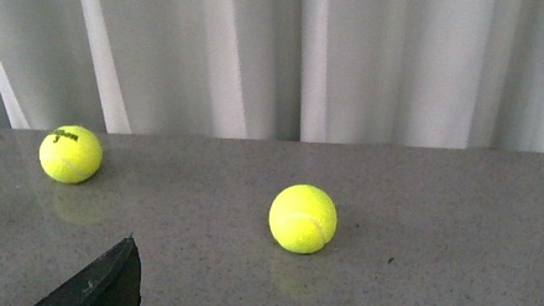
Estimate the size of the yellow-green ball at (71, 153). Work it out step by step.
True span ≈ 6.7 cm
Edges: (71, 125), (71, 182)
Span in pixels = 182 − 125 = 57 px
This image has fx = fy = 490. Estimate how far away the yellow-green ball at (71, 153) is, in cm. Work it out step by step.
Distance from the camera = focal length × true span ÷ span in pixels = 490 × 6.7 ÷ 57 = 57.6 cm
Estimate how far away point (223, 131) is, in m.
0.708
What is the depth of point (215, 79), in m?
0.666
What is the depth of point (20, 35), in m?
0.637
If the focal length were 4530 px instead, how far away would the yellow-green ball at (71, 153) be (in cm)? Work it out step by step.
Distance from the camera = focal length × true span ÷ span in pixels = 4530 × 6.7 ÷ 57 = 532.5 cm
